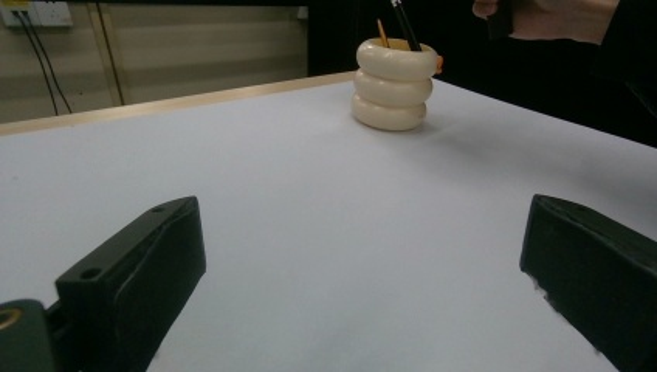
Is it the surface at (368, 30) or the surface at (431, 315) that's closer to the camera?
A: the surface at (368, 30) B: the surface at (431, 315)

B

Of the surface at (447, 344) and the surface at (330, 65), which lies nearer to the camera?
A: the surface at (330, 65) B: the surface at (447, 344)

B

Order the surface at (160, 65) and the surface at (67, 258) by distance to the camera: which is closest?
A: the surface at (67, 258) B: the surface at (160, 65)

A

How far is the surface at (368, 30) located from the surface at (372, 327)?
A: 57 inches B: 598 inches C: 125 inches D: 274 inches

A

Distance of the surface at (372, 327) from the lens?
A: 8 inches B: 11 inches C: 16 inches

A

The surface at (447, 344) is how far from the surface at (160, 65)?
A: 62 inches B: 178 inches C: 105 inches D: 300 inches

A

